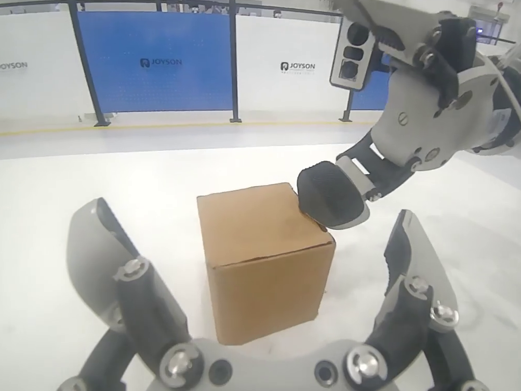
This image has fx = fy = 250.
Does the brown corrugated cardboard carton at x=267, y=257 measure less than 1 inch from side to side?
No
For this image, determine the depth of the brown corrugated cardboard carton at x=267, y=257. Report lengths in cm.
14.3 centimetres
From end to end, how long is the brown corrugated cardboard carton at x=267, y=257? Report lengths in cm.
10.9 centimetres
